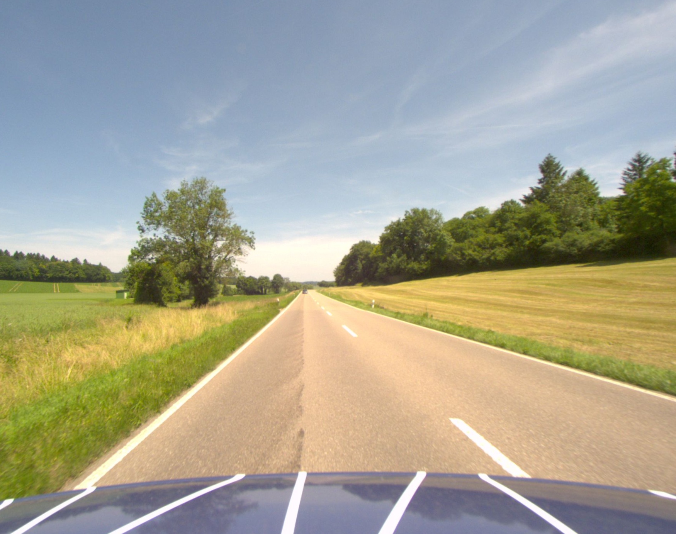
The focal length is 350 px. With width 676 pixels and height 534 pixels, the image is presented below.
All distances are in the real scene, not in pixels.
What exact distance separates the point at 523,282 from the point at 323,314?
134 feet

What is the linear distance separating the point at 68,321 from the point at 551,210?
299ft

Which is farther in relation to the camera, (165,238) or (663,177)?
(663,177)

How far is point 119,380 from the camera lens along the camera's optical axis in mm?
6895

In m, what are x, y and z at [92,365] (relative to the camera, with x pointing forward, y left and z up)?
(8.15, 6.27, -2.47)

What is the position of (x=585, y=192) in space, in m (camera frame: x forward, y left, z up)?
(83.12, -52.05, 15.47)

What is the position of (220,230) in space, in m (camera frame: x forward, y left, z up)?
(57.15, 19.81, 5.98)

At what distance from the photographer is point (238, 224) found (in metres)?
63.8

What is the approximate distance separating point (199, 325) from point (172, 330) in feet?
15.8

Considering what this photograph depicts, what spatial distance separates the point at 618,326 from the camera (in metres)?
21.5

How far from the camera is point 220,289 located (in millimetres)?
56710

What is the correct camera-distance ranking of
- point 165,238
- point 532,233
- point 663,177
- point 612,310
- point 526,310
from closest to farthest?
1. point 612,310
2. point 526,310
3. point 165,238
4. point 663,177
5. point 532,233

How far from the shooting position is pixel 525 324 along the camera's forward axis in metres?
23.8

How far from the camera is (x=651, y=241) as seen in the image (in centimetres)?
6426

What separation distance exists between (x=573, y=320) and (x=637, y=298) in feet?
50.9

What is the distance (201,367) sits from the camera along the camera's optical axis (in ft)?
23.1

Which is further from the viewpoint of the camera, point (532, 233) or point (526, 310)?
point (532, 233)

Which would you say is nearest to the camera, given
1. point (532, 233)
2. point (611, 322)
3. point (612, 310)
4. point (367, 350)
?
point (367, 350)

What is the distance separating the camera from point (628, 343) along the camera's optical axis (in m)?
16.0

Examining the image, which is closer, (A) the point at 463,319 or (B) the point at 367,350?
(B) the point at 367,350

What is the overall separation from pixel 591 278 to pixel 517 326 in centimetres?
3166

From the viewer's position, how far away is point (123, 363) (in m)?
10.0

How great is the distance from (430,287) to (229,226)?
40.3 meters
